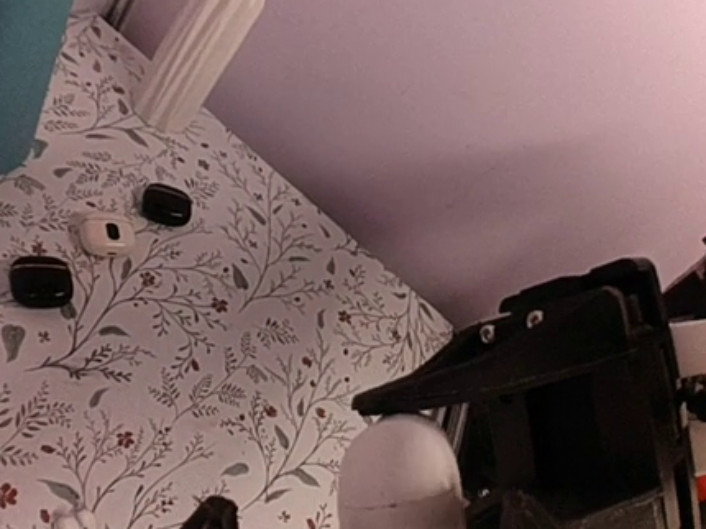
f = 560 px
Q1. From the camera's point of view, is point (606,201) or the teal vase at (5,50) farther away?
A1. point (606,201)

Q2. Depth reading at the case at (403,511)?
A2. approx. 9.2 cm

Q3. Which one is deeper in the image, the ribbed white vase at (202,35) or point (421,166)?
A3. point (421,166)

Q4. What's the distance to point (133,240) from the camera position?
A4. approx. 49.0 cm

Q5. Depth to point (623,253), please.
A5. approx. 69.9 cm

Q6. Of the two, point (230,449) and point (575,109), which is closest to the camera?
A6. point (230,449)

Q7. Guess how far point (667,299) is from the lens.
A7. approx. 26.0 cm

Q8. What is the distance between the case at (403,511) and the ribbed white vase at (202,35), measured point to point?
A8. approx. 57.8 cm

